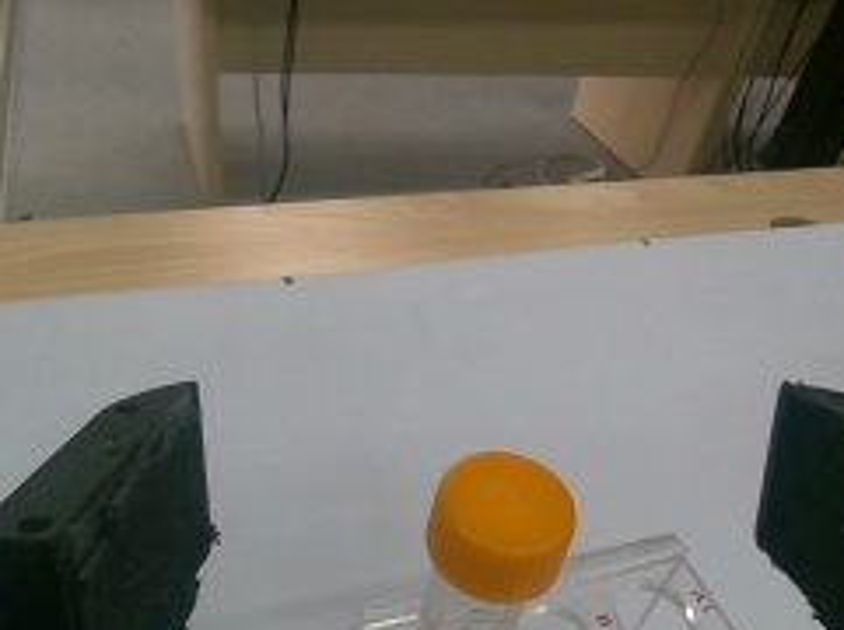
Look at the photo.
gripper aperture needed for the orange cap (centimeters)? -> 1.9
